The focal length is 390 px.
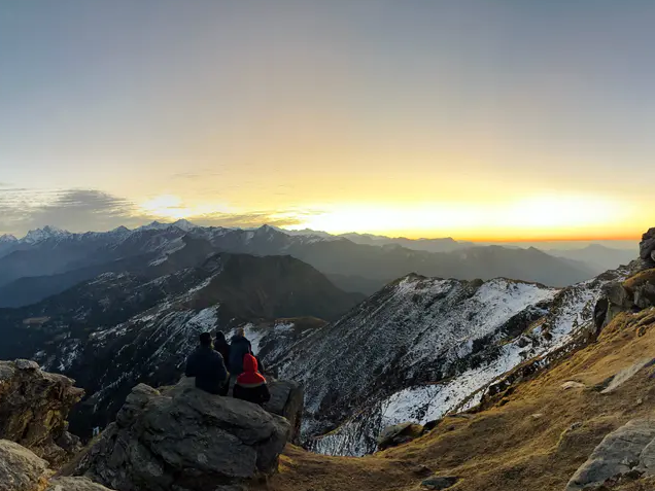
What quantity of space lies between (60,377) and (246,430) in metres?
18.8

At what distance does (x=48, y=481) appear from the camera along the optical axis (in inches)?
426

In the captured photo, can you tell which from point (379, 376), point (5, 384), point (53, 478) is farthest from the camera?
point (379, 376)

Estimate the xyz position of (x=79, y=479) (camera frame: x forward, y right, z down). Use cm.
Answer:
(1162, -741, 701)

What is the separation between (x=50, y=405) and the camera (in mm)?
25382

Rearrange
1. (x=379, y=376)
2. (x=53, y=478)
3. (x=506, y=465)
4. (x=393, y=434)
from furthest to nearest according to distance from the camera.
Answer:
1. (x=379, y=376)
2. (x=393, y=434)
3. (x=506, y=465)
4. (x=53, y=478)

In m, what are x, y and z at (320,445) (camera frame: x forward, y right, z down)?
(51.21, -0.88, 26.56)

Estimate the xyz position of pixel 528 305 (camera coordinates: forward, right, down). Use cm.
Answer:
(7182, 3758, 1123)

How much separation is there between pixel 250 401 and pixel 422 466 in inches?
315

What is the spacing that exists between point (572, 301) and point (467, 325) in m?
22.1

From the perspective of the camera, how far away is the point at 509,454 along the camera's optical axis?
15249 millimetres

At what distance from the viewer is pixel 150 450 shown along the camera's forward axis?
14975 mm

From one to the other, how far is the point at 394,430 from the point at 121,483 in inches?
716

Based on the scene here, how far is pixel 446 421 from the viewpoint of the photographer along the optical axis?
2419 centimetres

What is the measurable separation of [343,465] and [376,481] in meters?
1.77

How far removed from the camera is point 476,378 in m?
50.3

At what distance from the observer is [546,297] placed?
7236cm

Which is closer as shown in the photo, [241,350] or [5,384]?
[241,350]

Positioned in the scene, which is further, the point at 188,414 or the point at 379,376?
the point at 379,376

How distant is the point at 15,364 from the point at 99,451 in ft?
39.8

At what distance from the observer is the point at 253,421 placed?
1549 cm

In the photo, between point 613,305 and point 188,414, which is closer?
point 188,414

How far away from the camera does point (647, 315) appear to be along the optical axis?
27.8m
